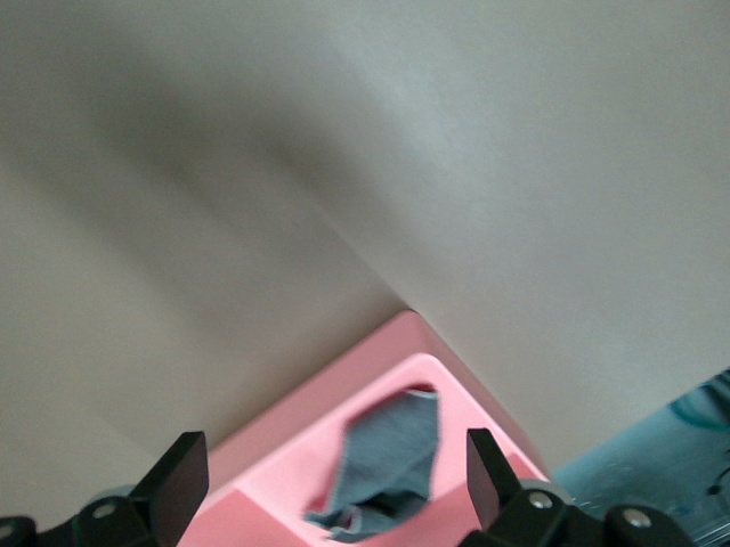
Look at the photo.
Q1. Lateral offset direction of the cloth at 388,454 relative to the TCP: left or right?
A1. right

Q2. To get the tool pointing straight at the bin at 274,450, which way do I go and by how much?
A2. 6.7 centimetres left, 11.5 centimetres down

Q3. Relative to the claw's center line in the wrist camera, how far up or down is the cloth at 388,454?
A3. 16.4 centimetres down

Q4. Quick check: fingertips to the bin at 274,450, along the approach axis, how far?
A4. 20.2 centimetres

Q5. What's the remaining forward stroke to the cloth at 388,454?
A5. 28.6 centimetres

